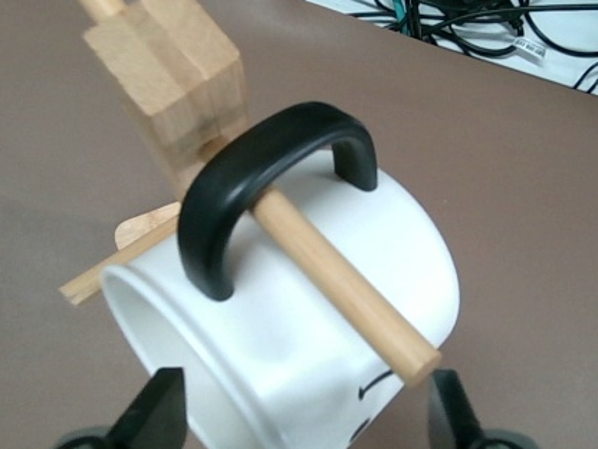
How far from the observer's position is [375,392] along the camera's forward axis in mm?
163

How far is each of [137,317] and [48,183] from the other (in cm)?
31.0

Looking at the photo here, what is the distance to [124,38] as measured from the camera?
12.4cm

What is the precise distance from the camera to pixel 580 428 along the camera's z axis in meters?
0.429

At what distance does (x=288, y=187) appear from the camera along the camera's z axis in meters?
0.170

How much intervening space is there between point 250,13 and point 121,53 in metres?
0.420

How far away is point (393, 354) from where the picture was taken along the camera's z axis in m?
0.112

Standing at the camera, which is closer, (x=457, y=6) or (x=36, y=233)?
(x=36, y=233)

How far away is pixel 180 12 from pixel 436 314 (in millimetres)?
116

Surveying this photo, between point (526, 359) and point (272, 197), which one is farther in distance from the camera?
point (526, 359)

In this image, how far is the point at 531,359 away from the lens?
0.442 metres

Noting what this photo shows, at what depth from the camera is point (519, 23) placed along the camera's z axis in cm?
52.2

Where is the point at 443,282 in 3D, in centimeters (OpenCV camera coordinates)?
(4.7, 1.9, 17.8)

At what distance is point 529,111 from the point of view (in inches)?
19.68

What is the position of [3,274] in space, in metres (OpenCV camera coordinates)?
(-0.227, 0.038, 0.447)

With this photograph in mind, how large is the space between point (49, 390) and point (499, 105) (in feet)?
1.446

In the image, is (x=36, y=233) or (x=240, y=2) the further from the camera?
(x=240, y=2)
